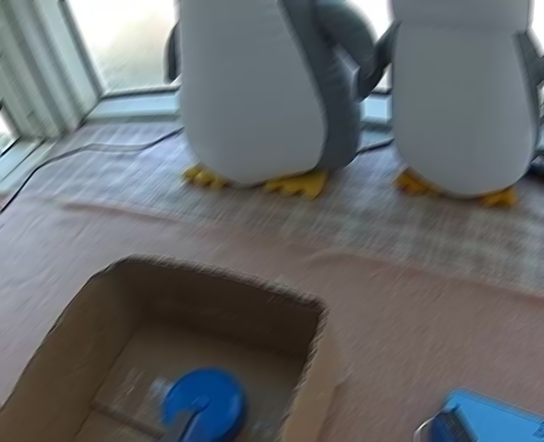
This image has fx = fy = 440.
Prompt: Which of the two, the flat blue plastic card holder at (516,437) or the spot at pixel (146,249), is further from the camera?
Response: spot at pixel (146,249)

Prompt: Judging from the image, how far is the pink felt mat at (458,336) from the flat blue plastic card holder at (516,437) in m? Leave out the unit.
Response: 0.077

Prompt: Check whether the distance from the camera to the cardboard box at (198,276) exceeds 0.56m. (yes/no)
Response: No.

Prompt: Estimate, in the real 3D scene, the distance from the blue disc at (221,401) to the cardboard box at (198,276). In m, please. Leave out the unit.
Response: 0.074

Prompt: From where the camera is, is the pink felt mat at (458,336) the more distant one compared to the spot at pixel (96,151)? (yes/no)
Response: No.

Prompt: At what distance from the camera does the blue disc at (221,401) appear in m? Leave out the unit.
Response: 0.231

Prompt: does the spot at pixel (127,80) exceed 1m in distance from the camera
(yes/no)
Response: No.

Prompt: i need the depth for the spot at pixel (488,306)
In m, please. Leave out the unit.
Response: 0.262

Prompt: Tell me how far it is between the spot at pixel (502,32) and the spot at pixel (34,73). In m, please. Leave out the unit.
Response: 0.629

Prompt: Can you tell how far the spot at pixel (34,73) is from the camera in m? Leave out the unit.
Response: 0.594

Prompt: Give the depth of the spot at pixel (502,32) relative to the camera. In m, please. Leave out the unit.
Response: 0.252

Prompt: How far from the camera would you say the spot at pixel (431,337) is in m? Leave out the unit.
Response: 0.255

